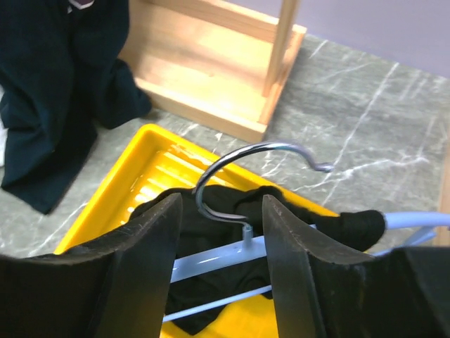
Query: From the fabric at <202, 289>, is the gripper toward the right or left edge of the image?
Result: right
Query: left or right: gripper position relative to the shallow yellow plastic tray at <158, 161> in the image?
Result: right
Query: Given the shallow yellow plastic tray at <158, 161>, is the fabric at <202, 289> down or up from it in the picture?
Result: down
